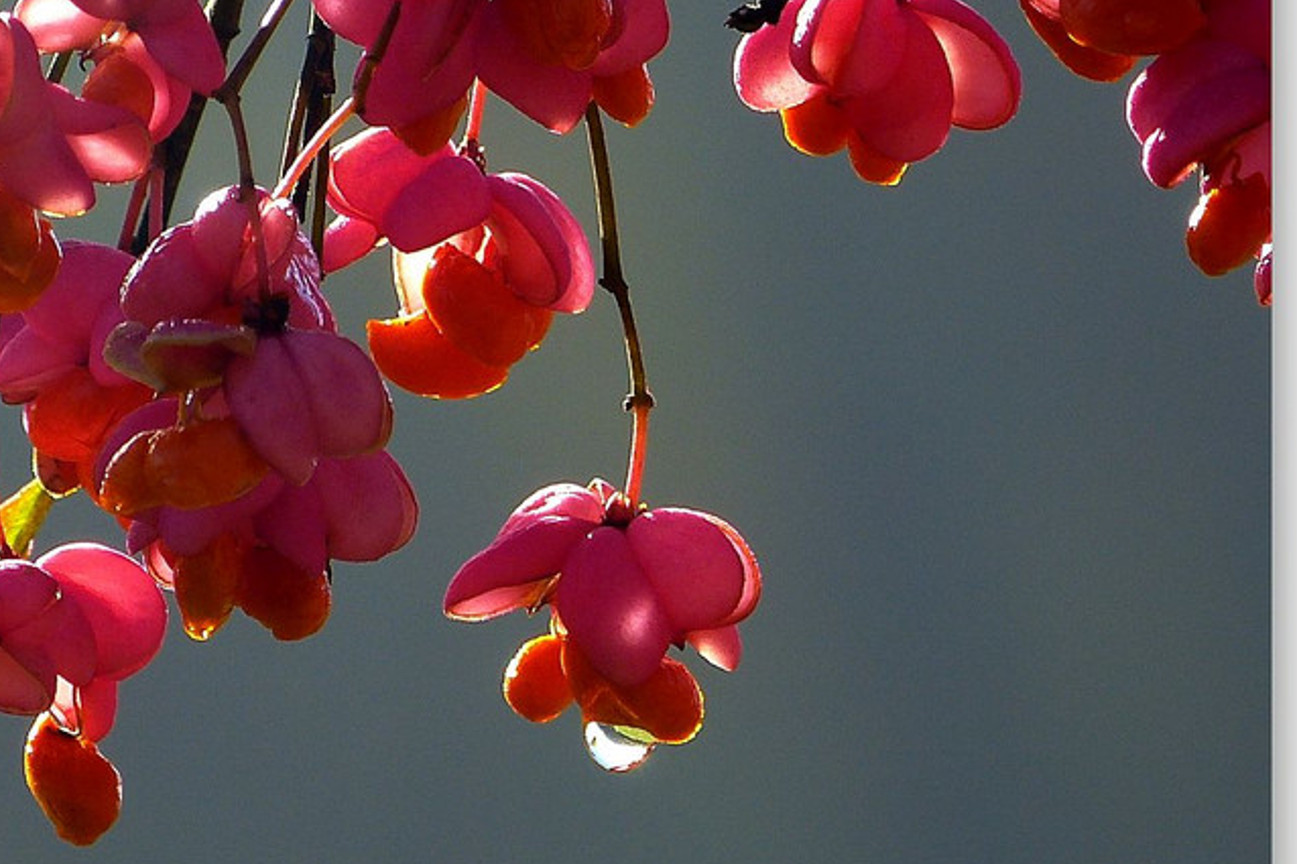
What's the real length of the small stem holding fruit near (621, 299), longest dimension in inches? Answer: Around 0.8 inches.
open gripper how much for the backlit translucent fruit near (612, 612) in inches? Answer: Around 0.5 inches.
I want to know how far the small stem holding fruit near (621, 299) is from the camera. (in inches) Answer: Around 6.9 inches.
